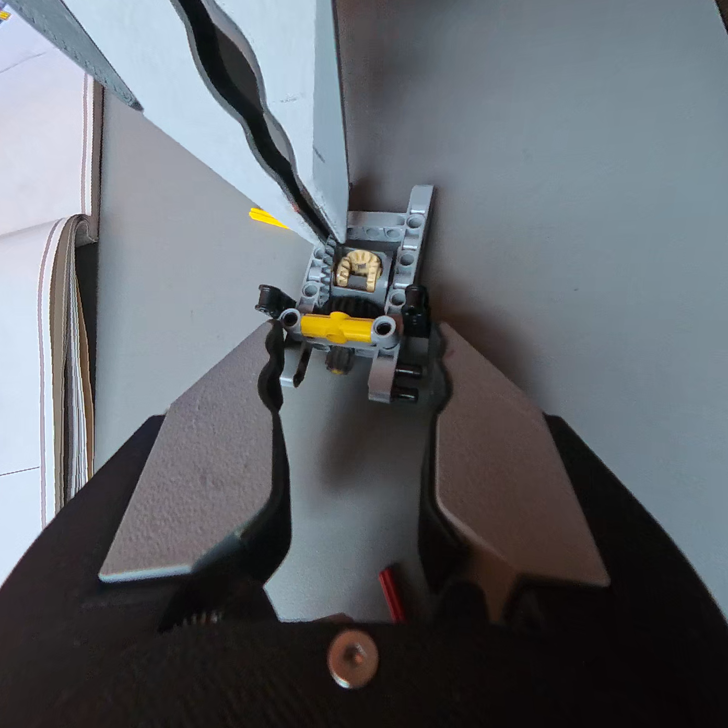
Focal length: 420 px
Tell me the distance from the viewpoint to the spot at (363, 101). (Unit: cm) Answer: Depth: 18.9 cm.
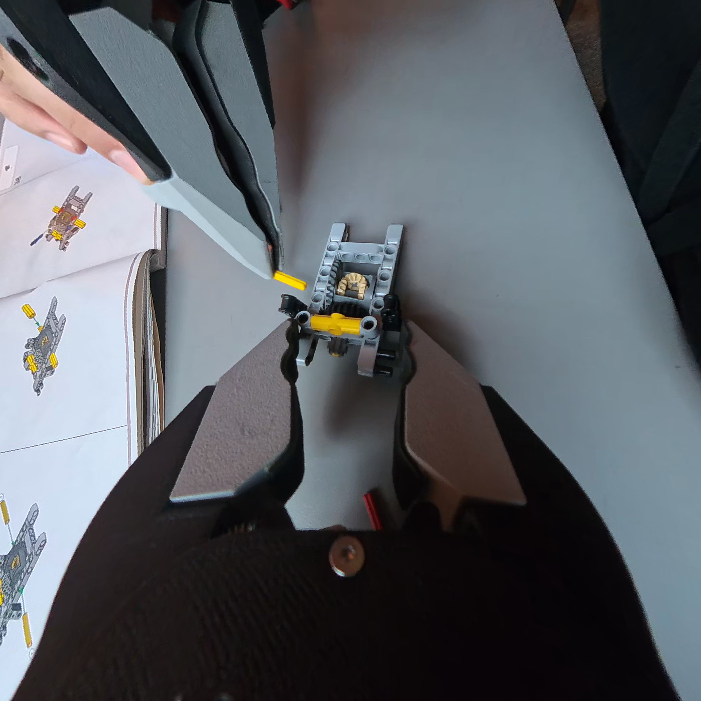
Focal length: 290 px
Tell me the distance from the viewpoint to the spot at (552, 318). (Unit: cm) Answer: Depth: 13.8 cm.
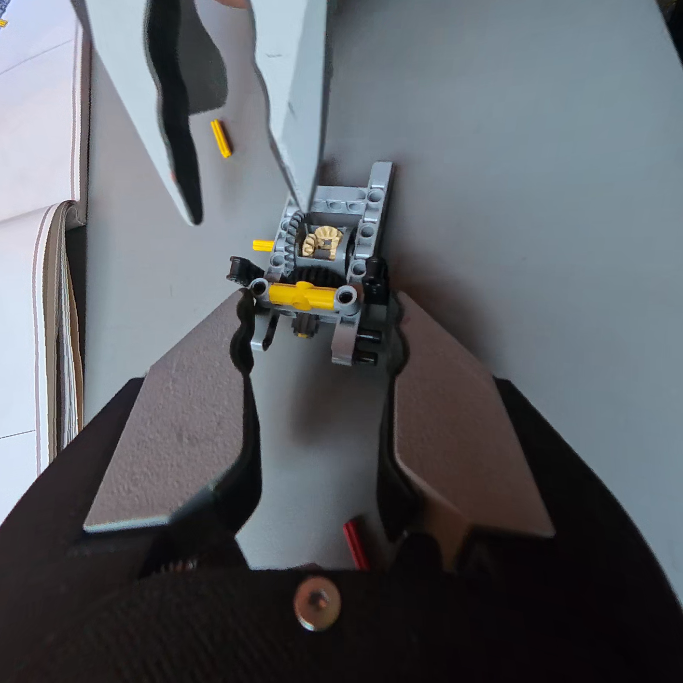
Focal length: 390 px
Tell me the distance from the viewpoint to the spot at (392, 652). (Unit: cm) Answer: Depth: 4.7 cm.
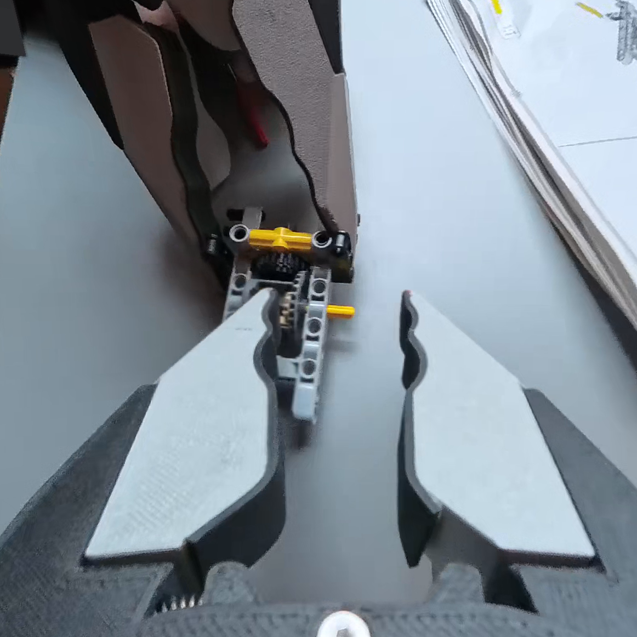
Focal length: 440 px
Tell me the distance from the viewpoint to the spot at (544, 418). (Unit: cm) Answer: Depth: 8.3 cm.
